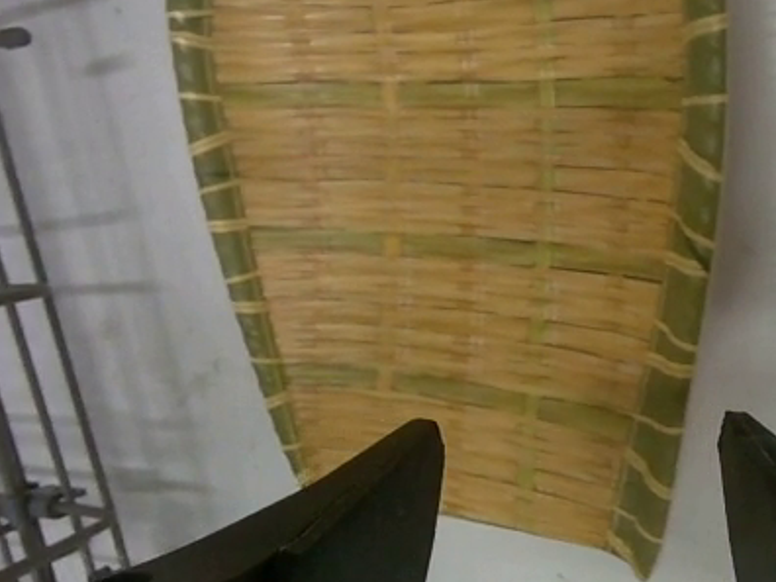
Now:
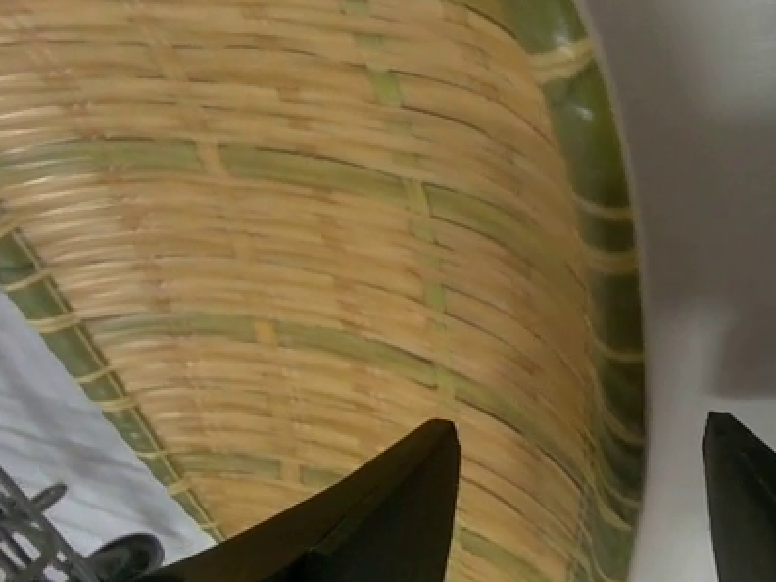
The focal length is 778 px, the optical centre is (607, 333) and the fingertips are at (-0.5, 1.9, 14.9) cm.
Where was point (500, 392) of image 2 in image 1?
[593, 245]
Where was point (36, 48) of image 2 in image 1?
[294, 9]
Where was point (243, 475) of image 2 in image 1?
[340, 387]
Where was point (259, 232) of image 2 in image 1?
[410, 155]
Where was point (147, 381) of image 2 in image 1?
[283, 290]
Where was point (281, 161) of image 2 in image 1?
[442, 91]
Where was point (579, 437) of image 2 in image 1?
[660, 262]
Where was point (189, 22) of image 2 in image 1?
out of view
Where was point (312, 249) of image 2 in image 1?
[449, 164]
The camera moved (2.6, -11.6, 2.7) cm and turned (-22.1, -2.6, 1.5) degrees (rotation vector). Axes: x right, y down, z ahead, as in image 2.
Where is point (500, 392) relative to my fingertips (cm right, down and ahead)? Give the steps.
Match in image 1: (593, 245)
Lens distortion: small
Corrected for the turn = (593, 245) rotated by (22.1, 2.6, -1.5) degrees = (622, -90)
Disparity in y = -90 - 392 = -482 px
Pixels from centre = -90 - 333 = -423 px
Depth = (focal length · move down - pixels from centre · move ahead) / disparity = (778 · (-11.6) - (-423) · 2.7) / (-482) = (-9024.8 - (-1142.1)) / (-482) = -7882.7 / (-482) = 16.4 cm
Right of the camera = (x - centre x) · depth / focal length = (500 - 607) · 16.4 / 778 = -2.3 cm
Down from the camera = (y - centre y) · depth / focal length = (392 - 333) · 16.4 / 778 = 1.2 cm
From the fingertips = (right, down, depth) - fingertips = (-2.3, 1.2, 16.4) - (-0.5, 1.9, 14.9) = (-1.8, -0.7, 1.5) cm
Between the fingers? maybe
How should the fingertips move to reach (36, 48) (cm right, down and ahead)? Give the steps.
Match in image 1: (294, 9)
Lens distortion: small
Corrected for the turn = (294, 9) rotated by (22.1, 2.6, -1.5) degrees = (235, -412)
Disparity in y = -412 - 48 = -460 px
Pixels from centre = -412 - 333 = -745 px
Depth = (focal length · move down - pixels from centre · move ahead) / disparity = (778 · (-11.6) - (-745) · 2.7) / (-460) = (-9024.8 - (-2011.5)) / (-460) = -7013.3 / (-460) = 15.2 cm
Right of the camera ≈ -11.3 cm
Down from the camera ≈ -5.7 cm
From the fingertips = (right, down, depth) - fingertips = (-11.3, -5.7, 15.2) - (-0.5, 1.9, 14.9) = (-10.8, -7.6, 0.3) cm
Between the fingers? no
